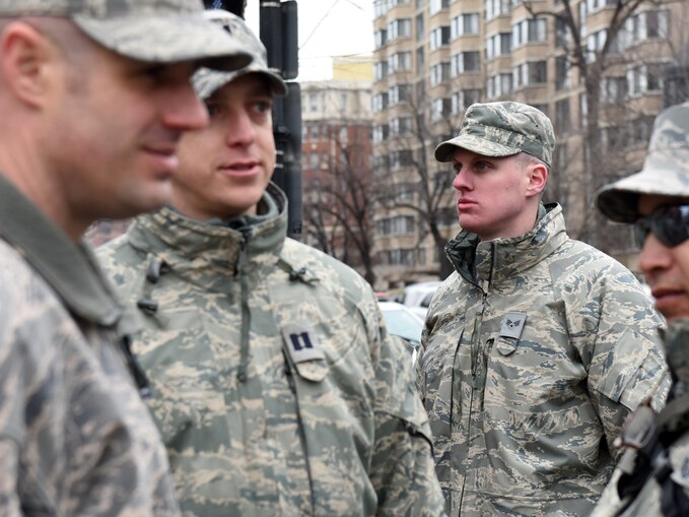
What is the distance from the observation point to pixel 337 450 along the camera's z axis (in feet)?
11.0

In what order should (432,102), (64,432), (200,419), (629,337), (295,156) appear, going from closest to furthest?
(64,432)
(200,419)
(629,337)
(295,156)
(432,102)

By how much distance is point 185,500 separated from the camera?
127 inches

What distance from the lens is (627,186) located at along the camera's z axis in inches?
126

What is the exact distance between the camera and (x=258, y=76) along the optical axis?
346 cm

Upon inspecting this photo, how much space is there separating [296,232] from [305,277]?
14.3 ft

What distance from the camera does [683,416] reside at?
3.09 metres

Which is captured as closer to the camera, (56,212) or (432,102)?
(56,212)

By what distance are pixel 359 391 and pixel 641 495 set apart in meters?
0.79

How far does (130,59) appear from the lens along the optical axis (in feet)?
6.61

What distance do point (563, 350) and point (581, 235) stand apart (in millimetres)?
37438

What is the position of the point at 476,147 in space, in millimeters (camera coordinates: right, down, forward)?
(610, -512, 5852)

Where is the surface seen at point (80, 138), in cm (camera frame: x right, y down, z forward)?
(-42, -19, 202)

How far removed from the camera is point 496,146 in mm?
5910

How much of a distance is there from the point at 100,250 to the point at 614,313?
265 centimetres

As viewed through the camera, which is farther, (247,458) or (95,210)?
(247,458)

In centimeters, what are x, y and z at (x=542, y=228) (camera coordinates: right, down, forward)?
(91, -14, 582)

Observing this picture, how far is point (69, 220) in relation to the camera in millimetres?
2126

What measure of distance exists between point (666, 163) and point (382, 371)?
3.24ft

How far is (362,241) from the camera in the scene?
187 feet

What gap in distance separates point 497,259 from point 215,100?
2.56 meters

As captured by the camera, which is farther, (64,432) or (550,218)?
(550,218)

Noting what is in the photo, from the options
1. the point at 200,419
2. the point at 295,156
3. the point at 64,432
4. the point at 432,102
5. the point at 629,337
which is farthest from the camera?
the point at 432,102
